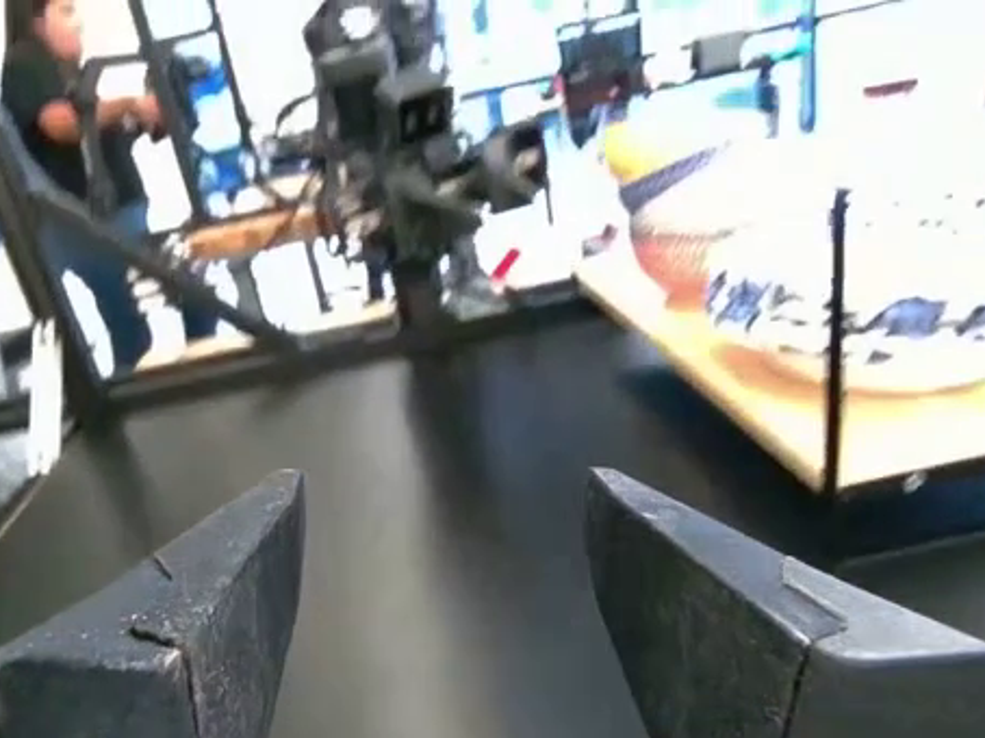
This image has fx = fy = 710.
Q1. How far would the fingers have to move in a straight line to touch the bowls at 918,294?
A1. 31.6 centimeters

